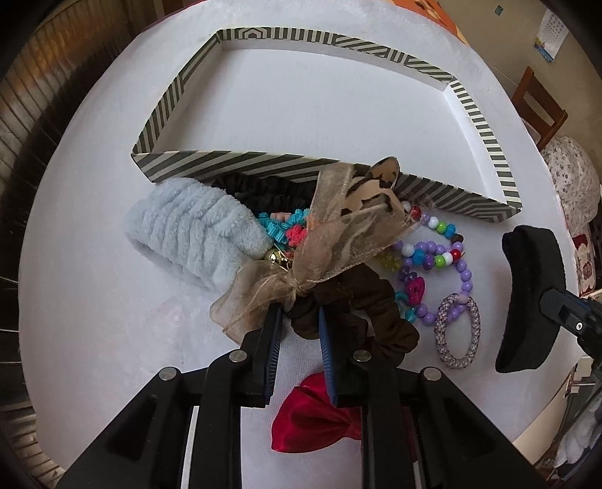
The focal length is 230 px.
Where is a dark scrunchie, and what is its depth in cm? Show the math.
Position in the image: (270, 194)
Endpoints: (262, 212), (265, 177)
Span in pixels = sqrt((265 - 262)**2 + (212 - 177)**2) = 35 px
Real span ~ 2.2 cm
Depth = focal length * real span / span in pixels = 230 * 2.2 / 35 = 14.5 cm
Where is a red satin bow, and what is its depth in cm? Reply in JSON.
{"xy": [308, 423], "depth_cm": 10.5}
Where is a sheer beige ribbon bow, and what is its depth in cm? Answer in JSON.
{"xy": [337, 243], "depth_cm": 8.9}
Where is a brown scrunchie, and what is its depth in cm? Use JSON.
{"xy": [358, 287], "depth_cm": 11.5}
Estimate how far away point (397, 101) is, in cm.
20.5
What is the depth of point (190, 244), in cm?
10.5
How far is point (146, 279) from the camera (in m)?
0.128
